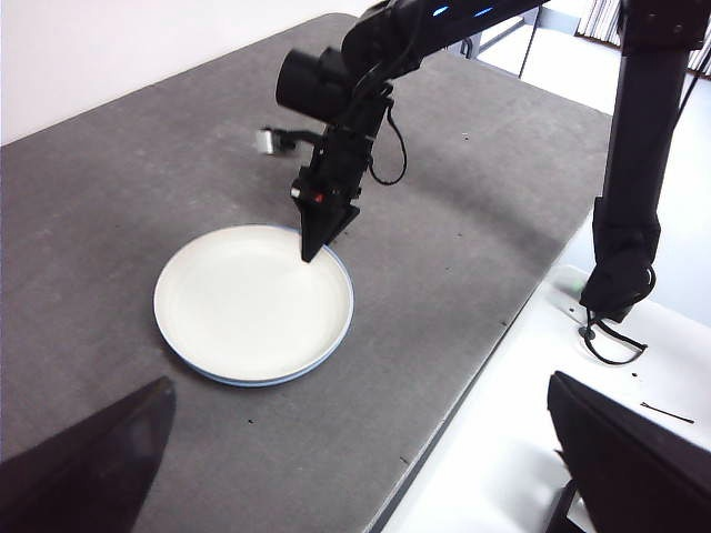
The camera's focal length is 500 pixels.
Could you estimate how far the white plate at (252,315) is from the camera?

580 mm

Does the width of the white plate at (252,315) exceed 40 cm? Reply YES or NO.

NO

